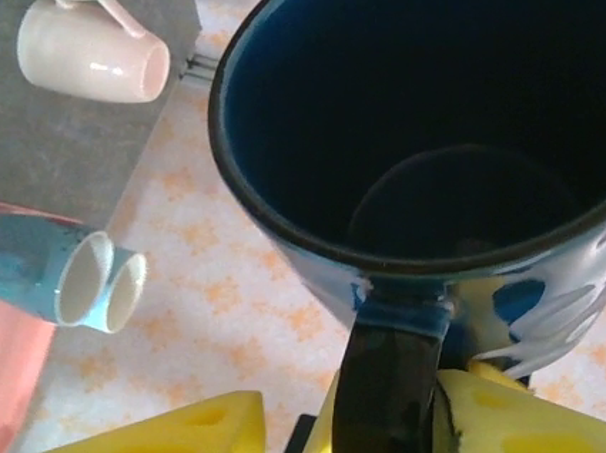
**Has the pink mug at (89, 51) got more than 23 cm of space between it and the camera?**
Yes.

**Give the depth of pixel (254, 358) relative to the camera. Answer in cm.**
77.9

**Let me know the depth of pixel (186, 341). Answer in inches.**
30.9

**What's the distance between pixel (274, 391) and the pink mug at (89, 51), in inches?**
19.4

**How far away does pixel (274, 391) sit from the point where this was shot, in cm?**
76.4

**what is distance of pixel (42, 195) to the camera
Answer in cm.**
57.2

